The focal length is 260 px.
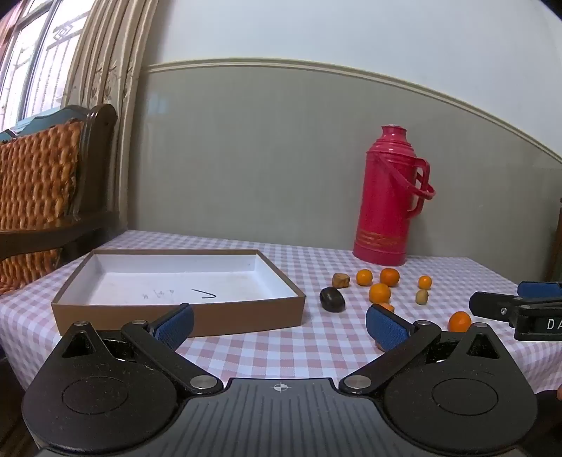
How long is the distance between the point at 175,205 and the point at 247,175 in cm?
24.3

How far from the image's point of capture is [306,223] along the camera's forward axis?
0.769 m

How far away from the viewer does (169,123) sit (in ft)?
2.291

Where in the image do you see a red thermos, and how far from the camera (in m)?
(386, 197), 0.606 m

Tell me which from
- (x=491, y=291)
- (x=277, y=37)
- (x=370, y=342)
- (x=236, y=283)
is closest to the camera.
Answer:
(x=370, y=342)

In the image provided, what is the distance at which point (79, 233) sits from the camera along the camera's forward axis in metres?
0.502

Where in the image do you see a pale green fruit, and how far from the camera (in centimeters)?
(422,297), 41.6 centimeters

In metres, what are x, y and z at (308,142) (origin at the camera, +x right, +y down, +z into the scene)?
(0.081, -0.287, 0.714)

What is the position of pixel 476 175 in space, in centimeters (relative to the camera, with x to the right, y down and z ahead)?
(69.5, -24.0, 72.0)

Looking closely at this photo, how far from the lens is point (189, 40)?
64.5 cm

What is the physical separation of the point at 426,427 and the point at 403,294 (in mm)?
482

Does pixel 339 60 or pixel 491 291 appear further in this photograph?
pixel 339 60

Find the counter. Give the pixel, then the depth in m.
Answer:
(246, 348), 0.283 m

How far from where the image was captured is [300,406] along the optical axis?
52 mm

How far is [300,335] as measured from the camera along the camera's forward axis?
1.053 ft

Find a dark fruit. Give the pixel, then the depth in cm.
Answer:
[332,299], 38.2 cm

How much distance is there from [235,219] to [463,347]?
73.5 cm

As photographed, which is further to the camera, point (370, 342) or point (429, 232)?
point (429, 232)

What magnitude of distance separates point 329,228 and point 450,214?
0.434 m

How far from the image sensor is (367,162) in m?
0.643

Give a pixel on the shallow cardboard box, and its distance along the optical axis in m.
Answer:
(240, 317), 0.302 m

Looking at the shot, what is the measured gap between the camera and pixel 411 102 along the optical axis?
2.212 ft
